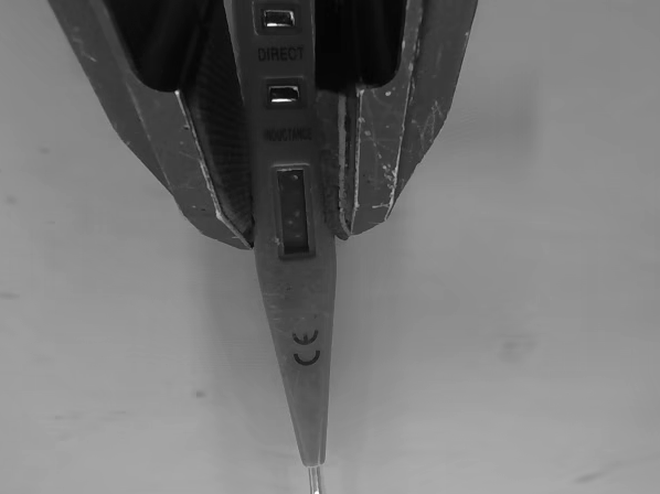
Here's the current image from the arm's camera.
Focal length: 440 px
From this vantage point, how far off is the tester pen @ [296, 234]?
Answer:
The camera sees the tester pen @ [296, 234] at a depth of 3.6 inches.
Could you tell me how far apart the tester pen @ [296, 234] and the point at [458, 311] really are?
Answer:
Taking depth into account, the tester pen @ [296, 234] and the point at [458, 311] are 1.8 inches apart.
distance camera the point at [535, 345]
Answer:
The distance between the lens and the point at [535, 345] is 4.3 inches.
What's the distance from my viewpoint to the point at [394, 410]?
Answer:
In camera coordinates, the point at [394, 410] has a depth of 4.4 inches.
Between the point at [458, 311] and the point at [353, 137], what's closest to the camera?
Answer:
In the depth comparison of the point at [458, 311] and the point at [353, 137], the closer one is the point at [353, 137].
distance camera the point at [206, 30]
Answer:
Along the camera's viewing axis, the point at [206, 30] is 2.5 inches out.
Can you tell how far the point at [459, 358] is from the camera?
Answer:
The point at [459, 358] lies at roughly 4.3 inches from the camera.
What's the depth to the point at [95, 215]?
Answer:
As far as I can tell, the point at [95, 215] is 4.0 inches from the camera.
